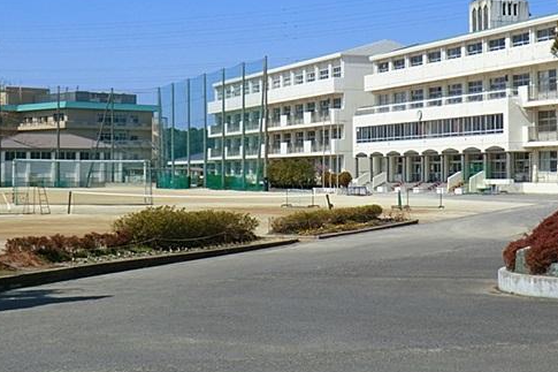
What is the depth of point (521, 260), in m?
13.344
